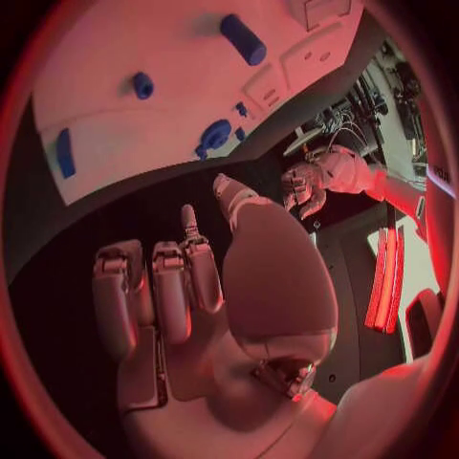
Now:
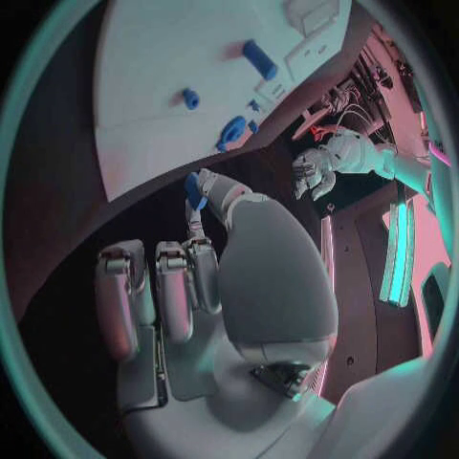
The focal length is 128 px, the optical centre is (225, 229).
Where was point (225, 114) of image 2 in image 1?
[204, 114]
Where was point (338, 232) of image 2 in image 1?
[324, 250]
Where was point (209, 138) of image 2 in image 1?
[186, 141]
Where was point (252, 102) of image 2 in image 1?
[239, 105]
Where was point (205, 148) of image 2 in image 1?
[181, 153]
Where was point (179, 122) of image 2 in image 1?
[139, 118]
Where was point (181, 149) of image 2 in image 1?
[149, 151]
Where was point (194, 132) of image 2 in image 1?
[164, 132]
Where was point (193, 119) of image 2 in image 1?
[157, 115]
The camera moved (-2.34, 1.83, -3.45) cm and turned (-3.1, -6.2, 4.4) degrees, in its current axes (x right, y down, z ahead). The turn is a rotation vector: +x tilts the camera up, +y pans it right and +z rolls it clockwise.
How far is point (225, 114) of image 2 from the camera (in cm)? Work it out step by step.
In image 1: (204, 114)
Lens distortion: too large to triangulate
Depth ≈ 18.2 cm
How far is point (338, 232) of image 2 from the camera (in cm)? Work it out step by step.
In image 1: (324, 250)
Lens distortion: too large to triangulate
Depth ≈ 191.0 cm
